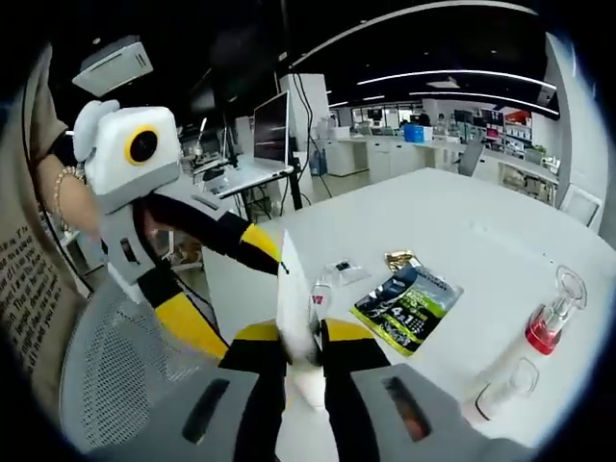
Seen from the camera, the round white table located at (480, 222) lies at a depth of 15.6 inches.
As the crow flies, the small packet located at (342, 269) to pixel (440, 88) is 234.2 inches.
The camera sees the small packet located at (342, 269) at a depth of 14.0 inches.
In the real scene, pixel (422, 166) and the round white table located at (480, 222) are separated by 92.7 inches, point to point.
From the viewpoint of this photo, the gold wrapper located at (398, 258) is 13.7 inches away.
